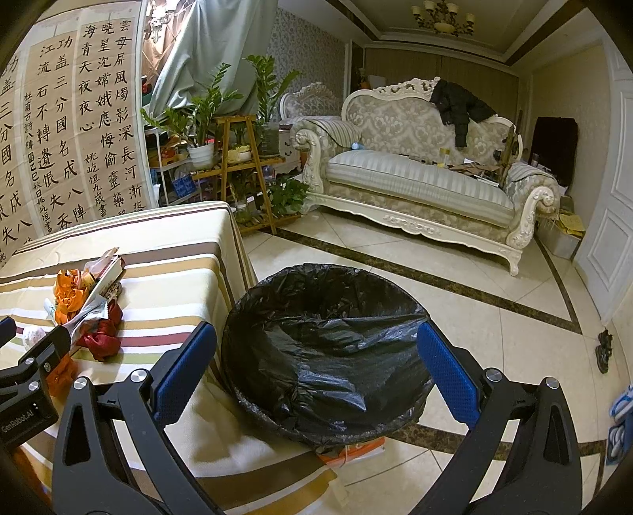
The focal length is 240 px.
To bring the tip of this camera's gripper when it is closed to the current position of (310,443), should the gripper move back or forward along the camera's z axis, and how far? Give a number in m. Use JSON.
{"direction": "forward", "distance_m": 0.045}

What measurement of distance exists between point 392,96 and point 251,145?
138.7 centimetres

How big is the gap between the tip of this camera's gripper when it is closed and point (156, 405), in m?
0.093

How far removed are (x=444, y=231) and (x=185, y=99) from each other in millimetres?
1759

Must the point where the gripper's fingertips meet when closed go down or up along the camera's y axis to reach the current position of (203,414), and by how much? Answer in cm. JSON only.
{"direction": "down", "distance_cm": 8.2}

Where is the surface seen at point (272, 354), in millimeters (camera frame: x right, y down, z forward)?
(-67, 145, 335)

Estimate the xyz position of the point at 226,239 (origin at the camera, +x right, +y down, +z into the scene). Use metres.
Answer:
(-0.147, -0.028, 0.375)

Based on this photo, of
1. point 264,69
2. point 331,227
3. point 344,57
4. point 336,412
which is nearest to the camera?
point 336,412

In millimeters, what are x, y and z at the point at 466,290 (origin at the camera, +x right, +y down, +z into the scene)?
(814, 186, 1154)

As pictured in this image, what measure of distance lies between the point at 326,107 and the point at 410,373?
3807 millimetres

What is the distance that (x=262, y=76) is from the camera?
104.0cm

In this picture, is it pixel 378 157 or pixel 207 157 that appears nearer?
pixel 207 157

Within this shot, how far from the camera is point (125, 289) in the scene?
226 mm

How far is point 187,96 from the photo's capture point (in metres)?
1.049

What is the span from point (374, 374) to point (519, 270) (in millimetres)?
1673

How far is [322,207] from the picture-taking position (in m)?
1.900

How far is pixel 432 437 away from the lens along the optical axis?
1.817 ft

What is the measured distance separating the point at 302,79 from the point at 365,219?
2660mm

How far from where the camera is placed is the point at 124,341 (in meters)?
0.169

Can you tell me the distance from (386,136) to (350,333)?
6.250ft

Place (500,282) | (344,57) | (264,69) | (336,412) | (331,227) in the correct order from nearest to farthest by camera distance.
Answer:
(336,412) < (264,69) < (500,282) < (331,227) < (344,57)

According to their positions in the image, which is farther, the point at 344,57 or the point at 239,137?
the point at 344,57

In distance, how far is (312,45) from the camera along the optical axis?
2744 millimetres

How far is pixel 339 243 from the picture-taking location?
150.5 cm

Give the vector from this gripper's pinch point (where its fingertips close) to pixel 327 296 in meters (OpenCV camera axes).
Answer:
(0.016, 0.031, 0.278)

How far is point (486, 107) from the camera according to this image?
139.7 cm
